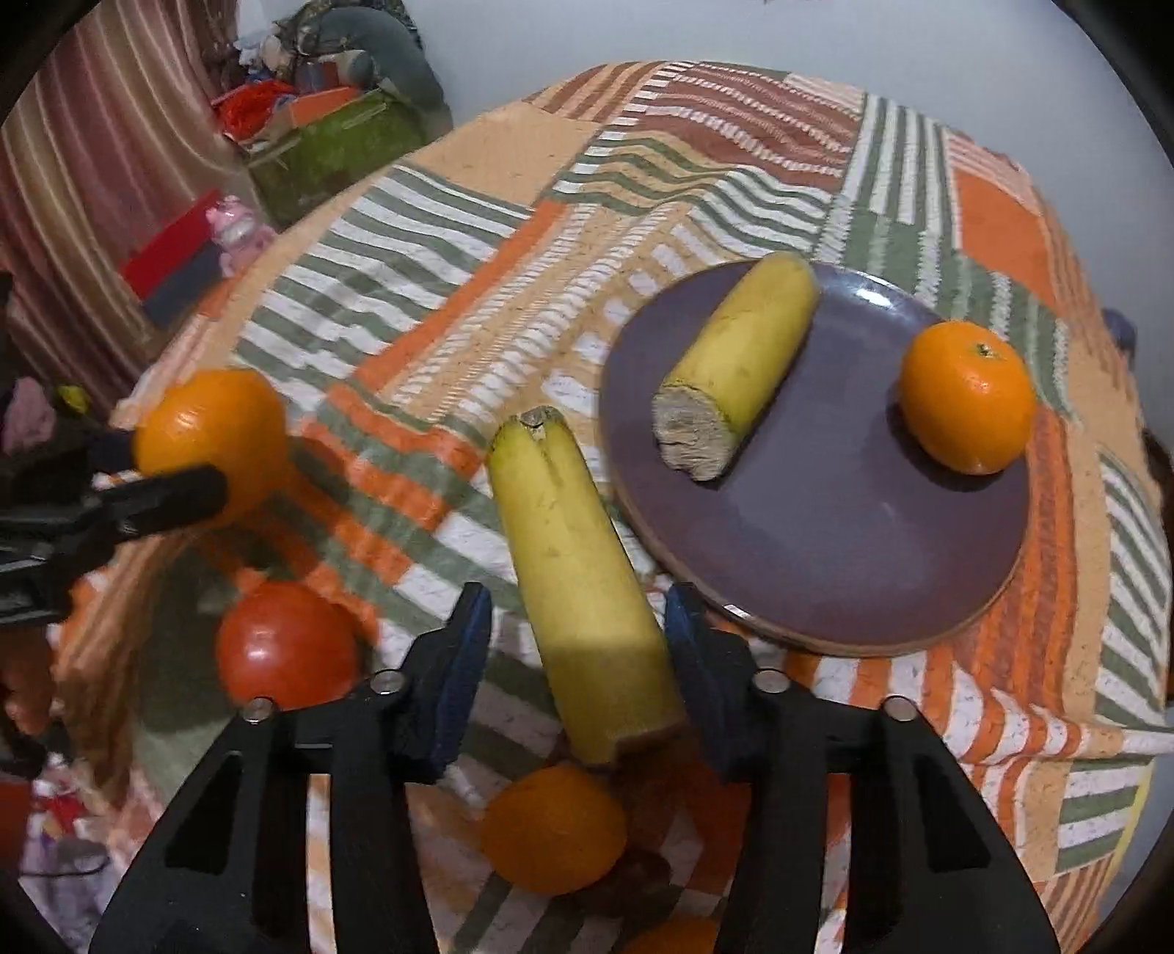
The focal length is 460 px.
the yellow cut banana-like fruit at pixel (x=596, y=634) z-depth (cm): 11.3
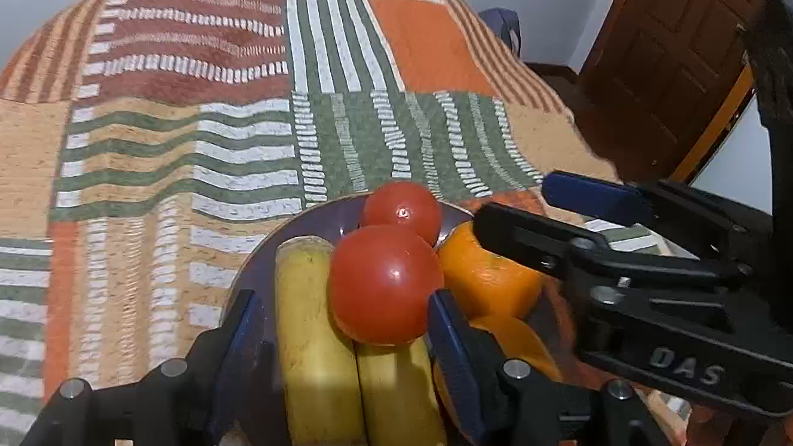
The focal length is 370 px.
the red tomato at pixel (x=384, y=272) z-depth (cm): 13.1
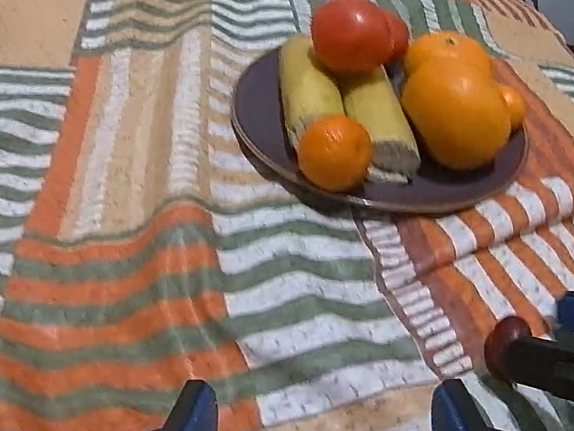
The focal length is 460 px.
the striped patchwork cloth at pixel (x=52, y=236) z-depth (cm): 21.2
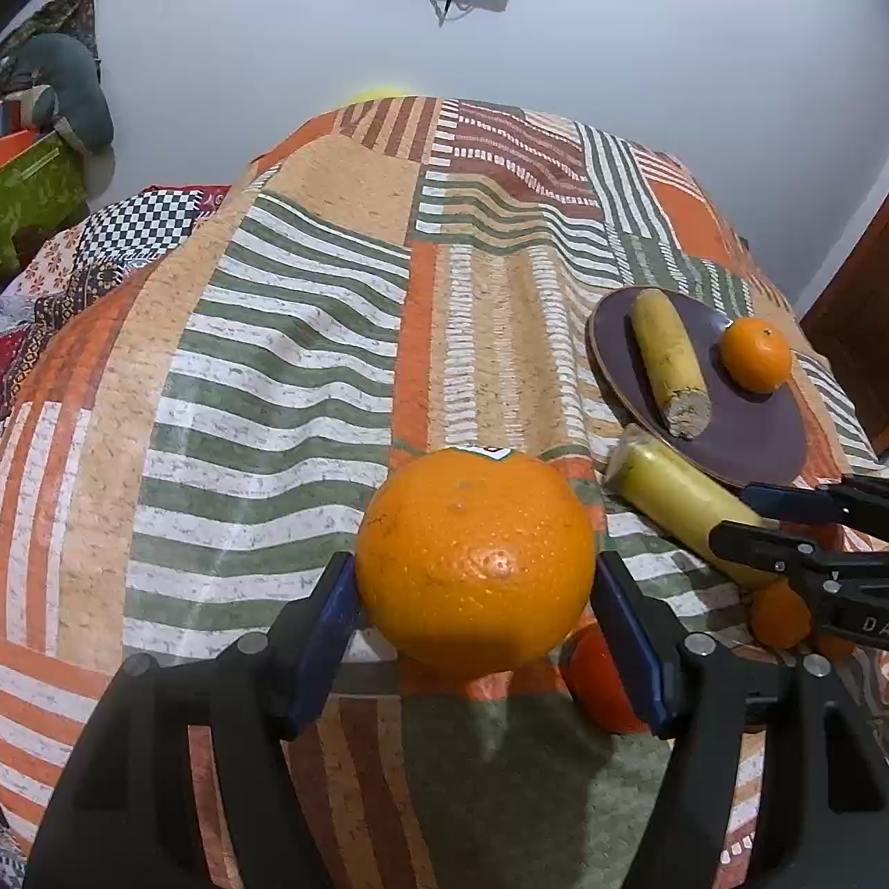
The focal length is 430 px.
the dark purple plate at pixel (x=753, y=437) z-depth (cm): 26.6
